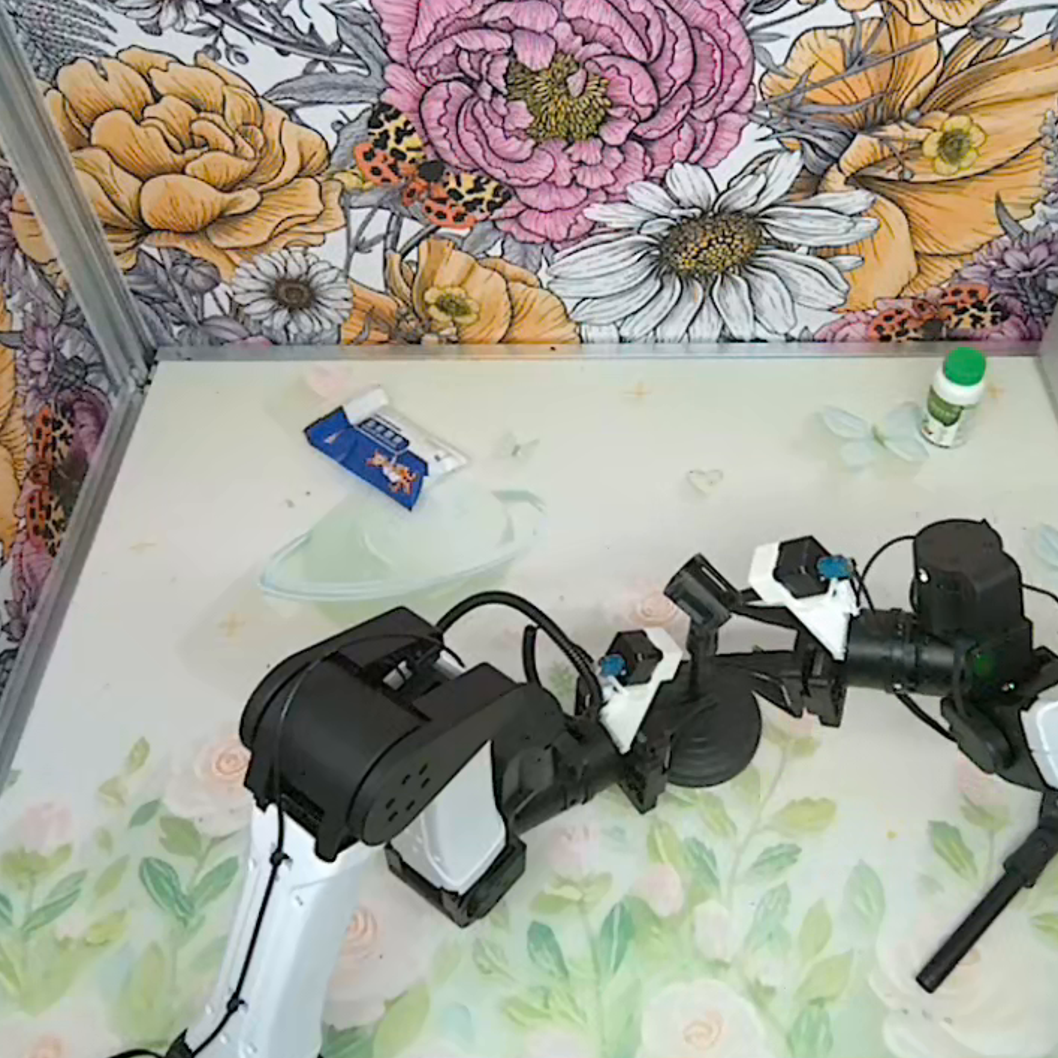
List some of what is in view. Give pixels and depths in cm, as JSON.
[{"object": "blue gauze bandage packet", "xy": [401, 461], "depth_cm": 109.7}, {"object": "white green-capped pill bottle", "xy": [958, 383], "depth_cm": 109.6}]
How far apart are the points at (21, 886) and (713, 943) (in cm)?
53.1
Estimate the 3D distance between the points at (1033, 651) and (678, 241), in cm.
58.3
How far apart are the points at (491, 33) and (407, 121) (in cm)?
12.2
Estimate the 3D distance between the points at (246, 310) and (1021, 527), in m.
0.841
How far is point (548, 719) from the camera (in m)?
0.785
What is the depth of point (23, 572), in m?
1.065
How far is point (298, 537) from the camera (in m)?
1.082
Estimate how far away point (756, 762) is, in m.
0.936
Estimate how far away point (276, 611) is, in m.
1.034
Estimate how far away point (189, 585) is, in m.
1.050
